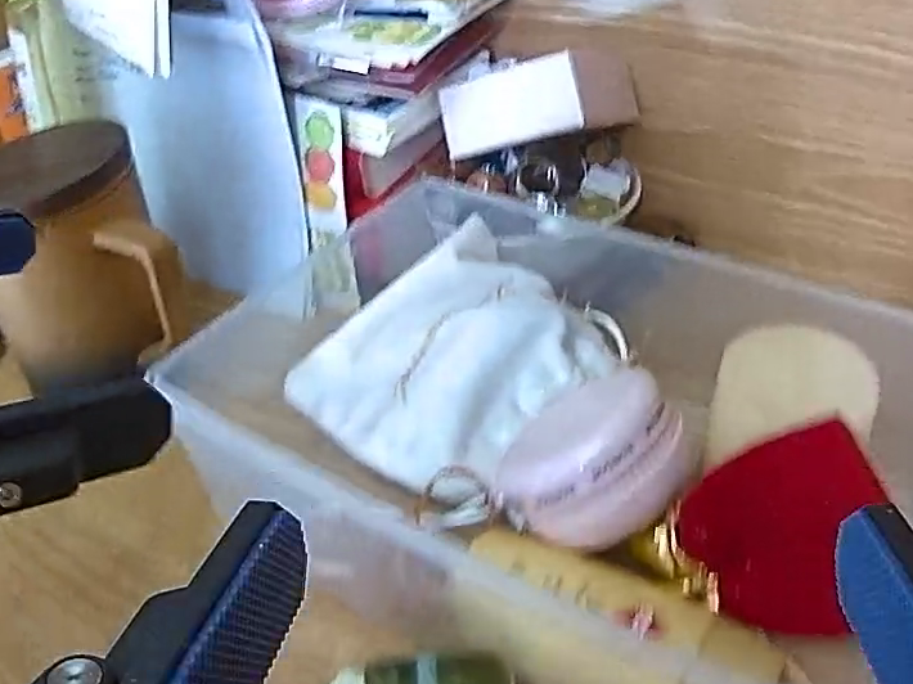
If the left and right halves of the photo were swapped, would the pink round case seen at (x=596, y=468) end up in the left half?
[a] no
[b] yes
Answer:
b
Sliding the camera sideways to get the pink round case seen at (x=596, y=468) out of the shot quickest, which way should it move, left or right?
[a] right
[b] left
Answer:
b
